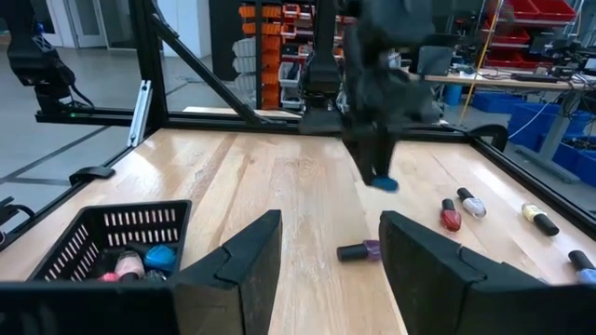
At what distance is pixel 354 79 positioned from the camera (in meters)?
0.373

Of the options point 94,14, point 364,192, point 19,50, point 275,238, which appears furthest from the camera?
point 94,14

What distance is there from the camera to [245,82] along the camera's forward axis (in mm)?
2948

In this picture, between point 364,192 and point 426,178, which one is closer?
point 364,192

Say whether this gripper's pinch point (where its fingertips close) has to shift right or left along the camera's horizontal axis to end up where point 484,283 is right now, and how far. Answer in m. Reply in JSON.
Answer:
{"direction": "right", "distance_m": 0.025}

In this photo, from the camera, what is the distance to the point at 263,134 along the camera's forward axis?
2.271 feet

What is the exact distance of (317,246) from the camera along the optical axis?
36.4cm

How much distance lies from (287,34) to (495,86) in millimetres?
1649

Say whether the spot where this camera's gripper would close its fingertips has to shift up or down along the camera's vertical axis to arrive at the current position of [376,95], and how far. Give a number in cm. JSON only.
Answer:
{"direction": "up", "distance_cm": 10.5}

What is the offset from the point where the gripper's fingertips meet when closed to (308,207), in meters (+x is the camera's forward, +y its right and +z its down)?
(0.325, 0.002, 0.037)

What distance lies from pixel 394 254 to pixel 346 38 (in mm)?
350

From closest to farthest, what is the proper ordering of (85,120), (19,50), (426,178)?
(426,178) → (19,50) → (85,120)

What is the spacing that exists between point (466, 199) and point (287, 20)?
239.9 cm

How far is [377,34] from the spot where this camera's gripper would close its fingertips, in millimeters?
260

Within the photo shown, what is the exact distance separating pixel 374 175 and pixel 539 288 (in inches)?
14.07

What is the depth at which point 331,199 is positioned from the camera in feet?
1.503

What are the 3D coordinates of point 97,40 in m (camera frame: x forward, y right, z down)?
(4.701, -3.198, -2.029)

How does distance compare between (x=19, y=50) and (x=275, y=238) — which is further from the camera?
(x=19, y=50)

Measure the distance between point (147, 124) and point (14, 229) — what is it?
0.362 meters

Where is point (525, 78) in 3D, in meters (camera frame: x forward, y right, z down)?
(2.296, 1.736, -0.697)

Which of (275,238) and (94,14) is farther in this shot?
(94,14)

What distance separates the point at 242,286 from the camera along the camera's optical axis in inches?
2.37

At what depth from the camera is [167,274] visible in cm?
30.5

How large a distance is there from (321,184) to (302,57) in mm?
2185

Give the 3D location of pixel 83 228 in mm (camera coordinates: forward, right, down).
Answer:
(304, -221, 60)

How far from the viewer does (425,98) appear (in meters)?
0.334

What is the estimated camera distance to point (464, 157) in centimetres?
62.9
